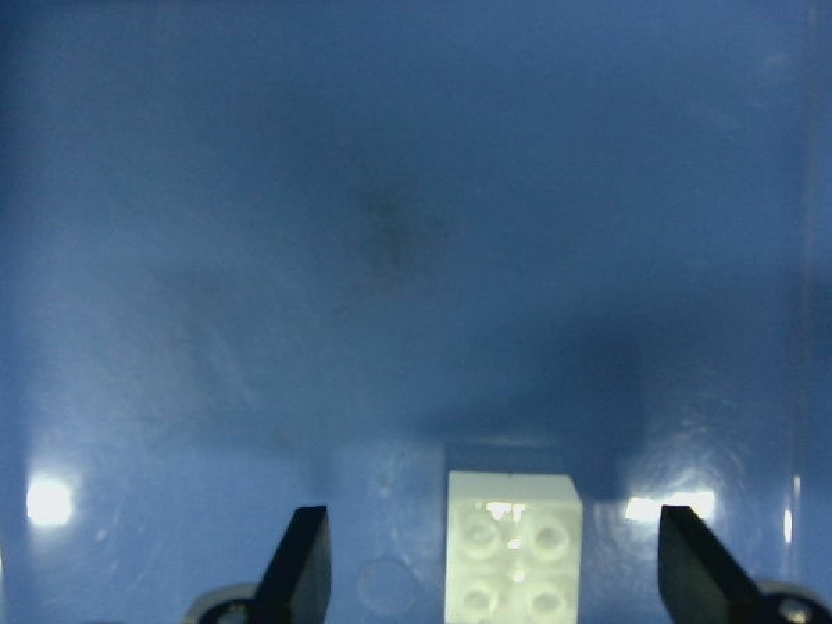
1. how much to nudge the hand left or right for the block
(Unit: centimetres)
right 0.5 cm
